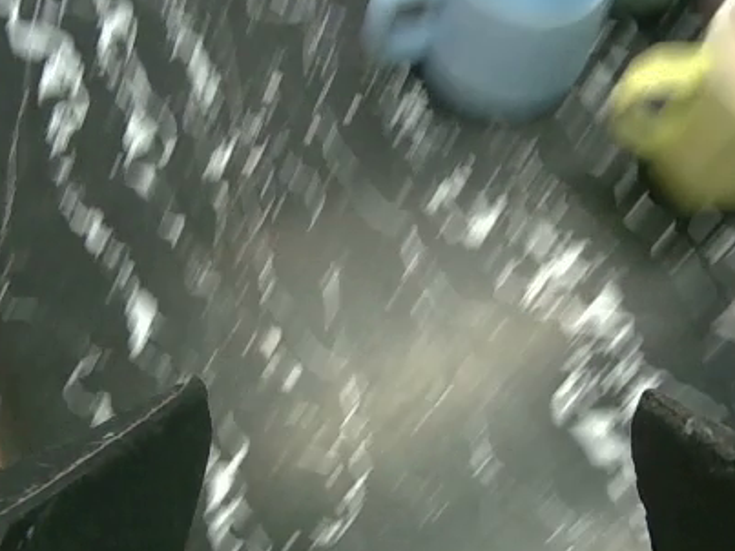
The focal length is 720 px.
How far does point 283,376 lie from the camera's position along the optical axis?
0.38 metres

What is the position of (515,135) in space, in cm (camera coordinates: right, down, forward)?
(9.0, -8.4, 43.1)

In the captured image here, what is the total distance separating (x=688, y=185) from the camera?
1.252ft

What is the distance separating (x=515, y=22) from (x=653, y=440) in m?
0.28

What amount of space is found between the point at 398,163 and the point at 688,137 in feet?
0.52

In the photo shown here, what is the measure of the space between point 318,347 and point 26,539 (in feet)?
0.99

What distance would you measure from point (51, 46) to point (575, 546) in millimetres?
407

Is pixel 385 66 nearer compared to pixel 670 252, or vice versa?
pixel 670 252

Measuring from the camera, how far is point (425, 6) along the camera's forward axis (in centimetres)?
38.5

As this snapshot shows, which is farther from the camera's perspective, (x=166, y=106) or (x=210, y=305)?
(x=166, y=106)

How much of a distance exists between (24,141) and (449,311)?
0.837 ft

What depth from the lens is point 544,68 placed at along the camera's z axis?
39.0 centimetres

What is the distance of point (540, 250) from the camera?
407 mm

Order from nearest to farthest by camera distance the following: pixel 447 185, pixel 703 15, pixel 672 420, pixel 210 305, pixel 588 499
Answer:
pixel 672 420 → pixel 588 499 → pixel 210 305 → pixel 447 185 → pixel 703 15

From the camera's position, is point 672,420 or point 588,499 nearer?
point 672,420

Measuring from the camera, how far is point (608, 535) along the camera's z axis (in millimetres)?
356

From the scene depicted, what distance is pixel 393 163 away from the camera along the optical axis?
0.42 meters

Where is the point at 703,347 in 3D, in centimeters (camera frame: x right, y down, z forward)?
(19.1, 4.1, 39.1)

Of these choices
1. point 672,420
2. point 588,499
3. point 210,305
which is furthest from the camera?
point 210,305

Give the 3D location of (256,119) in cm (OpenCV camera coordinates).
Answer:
(-6.4, -9.0, 42.8)

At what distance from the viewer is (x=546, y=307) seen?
396 millimetres

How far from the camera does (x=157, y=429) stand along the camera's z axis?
0.402ft

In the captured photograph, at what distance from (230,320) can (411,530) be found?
144 mm
